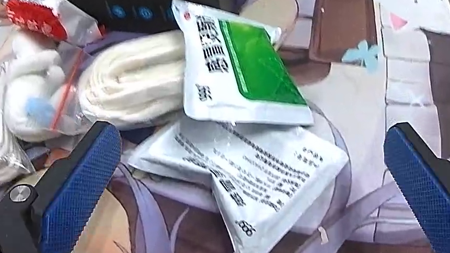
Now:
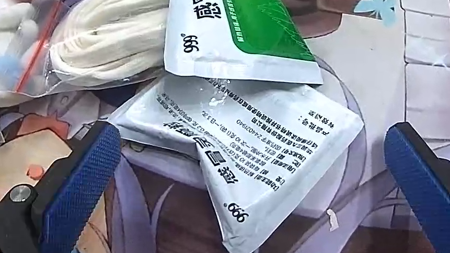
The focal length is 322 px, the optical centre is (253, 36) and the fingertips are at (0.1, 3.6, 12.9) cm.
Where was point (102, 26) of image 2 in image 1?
[125, 75]
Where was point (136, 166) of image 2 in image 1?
[156, 194]
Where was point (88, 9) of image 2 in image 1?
[110, 60]
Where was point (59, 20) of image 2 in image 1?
[82, 67]
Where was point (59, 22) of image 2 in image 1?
[83, 69]
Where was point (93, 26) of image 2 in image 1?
[116, 75]
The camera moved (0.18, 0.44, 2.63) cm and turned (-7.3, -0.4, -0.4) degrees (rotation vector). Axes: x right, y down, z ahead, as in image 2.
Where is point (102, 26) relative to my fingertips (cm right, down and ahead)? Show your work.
In image 1: (125, 75)
Lens distortion: too large to triangulate
Depth by eye: about 13.5 cm
Right of the camera: about -6.9 cm
Down from the camera: about -0.5 cm
Offset = (right, down, depth) - fingertips = (-6.9, -0.5, 13.5) - (0.1, 3.6, 12.9) = (-7.0, -4.1, 0.6) cm
Between the fingers? no
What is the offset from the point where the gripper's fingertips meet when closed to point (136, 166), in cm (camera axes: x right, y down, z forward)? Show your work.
In image 1: (156, 194)
Lens distortion: large, but it mostly cancels out here
Without the rotation = (156, 194) rotated by (7.3, 0.4, 0.4) degrees = (162, 145)
Disparity in x = 162 - 136 = 26 px
Pixels from centre = 162 - 253 = -91 px
Depth = (focal length * move right - pixels from centre * move ahead) / disparity = (322 * 0.18 - (-91) * 2.63) / 26 = (57.96 - (-239.33)) / 26 = 297.29 / 26 = 11.4 cm
Right of the camera: about -4.7 cm
Down from the camera: about 5.2 cm
Offset = (right, down, depth) - fingertips = (-4.7, 5.2, 11.4) - (0.1, 3.6, 12.9) = (-4.8, 1.6, -1.5) cm
Between the fingers? maybe
